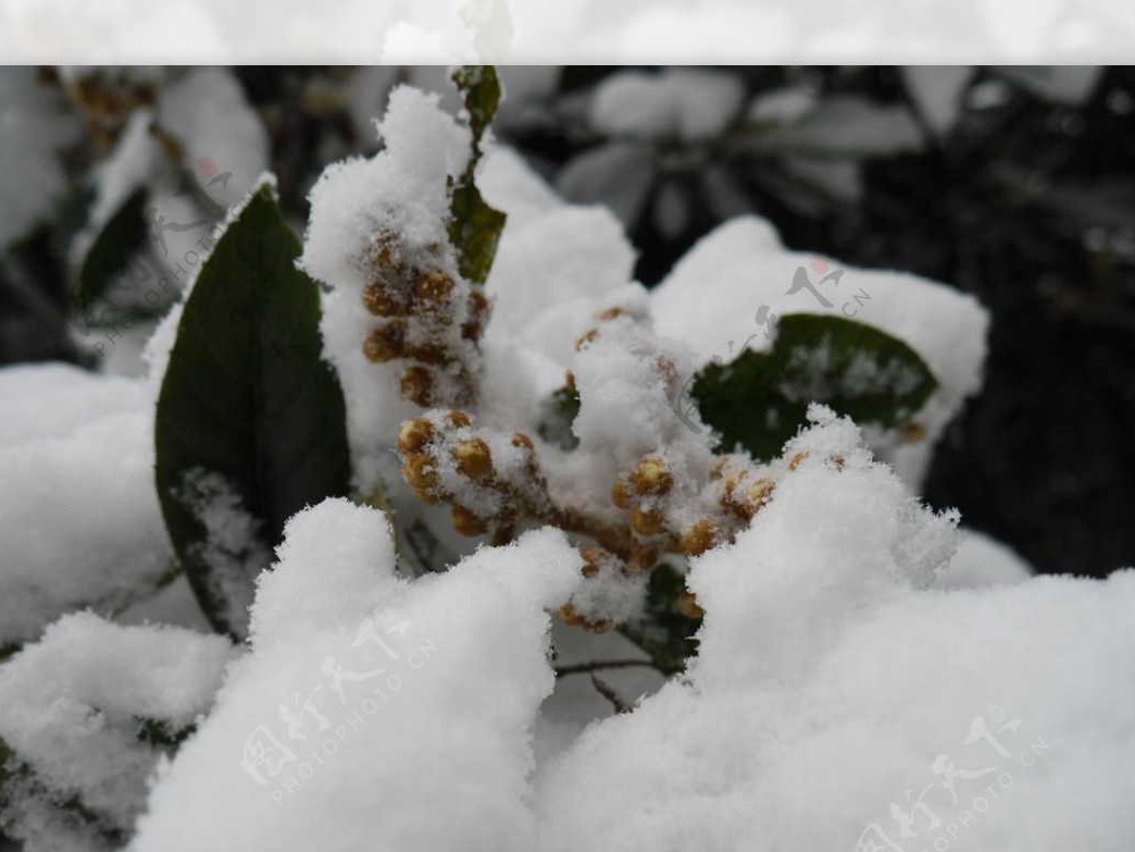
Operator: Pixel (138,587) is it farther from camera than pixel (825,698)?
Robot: yes
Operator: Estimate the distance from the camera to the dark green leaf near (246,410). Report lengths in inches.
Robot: 12.0 inches
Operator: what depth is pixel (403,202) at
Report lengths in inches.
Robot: 11.5 inches
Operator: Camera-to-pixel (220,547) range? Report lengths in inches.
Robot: 12.1 inches
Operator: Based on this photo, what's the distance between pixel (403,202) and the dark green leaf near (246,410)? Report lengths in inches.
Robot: 1.8 inches
